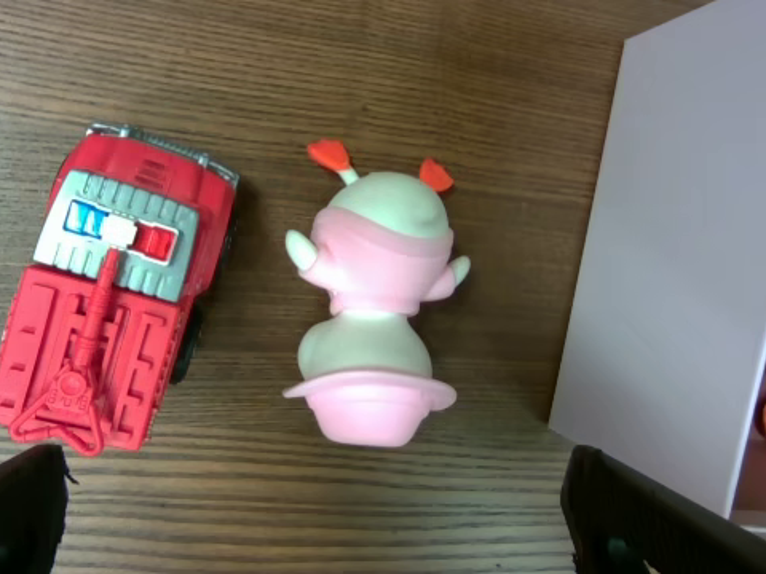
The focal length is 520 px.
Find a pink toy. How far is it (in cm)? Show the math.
Position in the image: (372, 255)
Edges: (357, 444), (386, 173)
Size in pixels = √((386 - 357)² + (444 - 173)²) = 273 px
True size ≈ 10.0 cm
Depth = focal length · true size / size in pixels = 520 · 10.0 / 273 = 19.0 cm
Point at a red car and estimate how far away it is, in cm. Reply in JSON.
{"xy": [102, 324], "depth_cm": 14.5}
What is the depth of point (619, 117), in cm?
23.7
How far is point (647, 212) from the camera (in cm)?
21.2
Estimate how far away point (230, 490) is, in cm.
23.0
